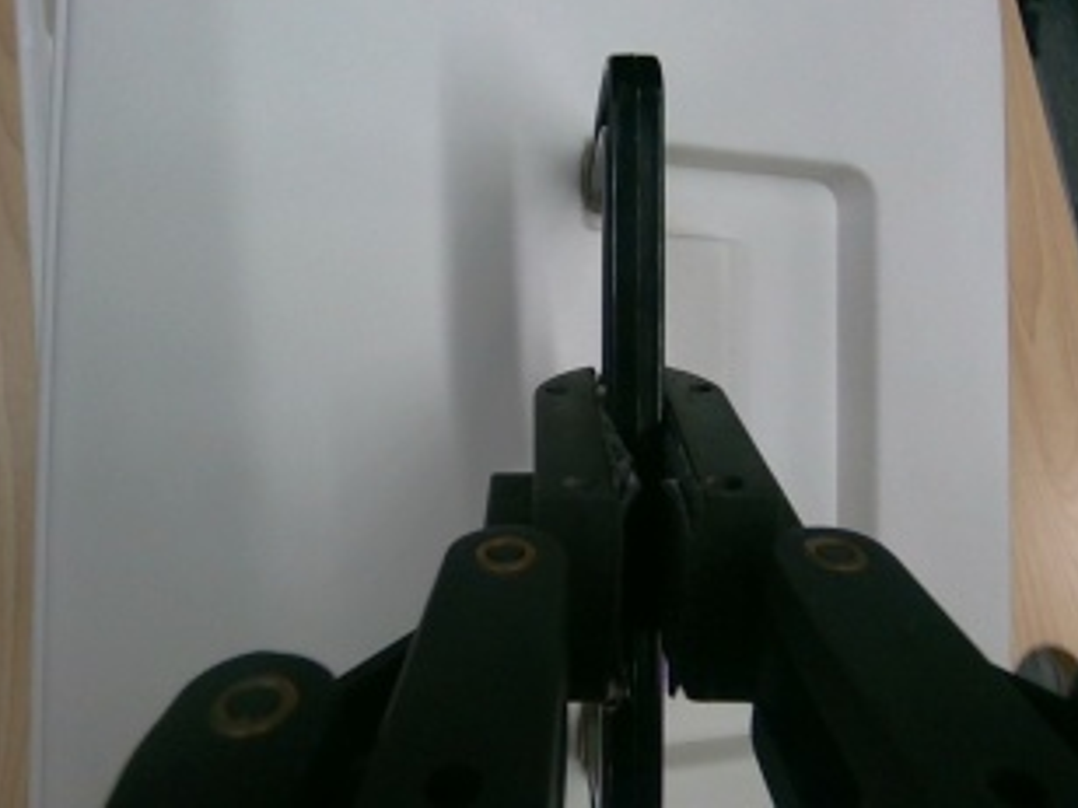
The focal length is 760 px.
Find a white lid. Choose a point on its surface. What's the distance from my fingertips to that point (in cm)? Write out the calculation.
Where the fingertips would meet: pixel (618, 431), depth ≈ 11.2 cm
White lid: pixel (309, 320), depth ≈ 16.2 cm
Ahead = object depth − fingertip depth = 16.2 − 11.2 = 5.0 cm
Right of the fingertips ≈ -6.2 cm
Down from the fingertips ≈ -2.1 cm
Total distance = √(ahead² + right² + down²) = √(5.0² + (-6.2)² + (-2.1)²) = 8.2 cm
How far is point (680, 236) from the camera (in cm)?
19.6
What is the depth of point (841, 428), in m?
0.21
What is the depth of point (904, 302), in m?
0.20
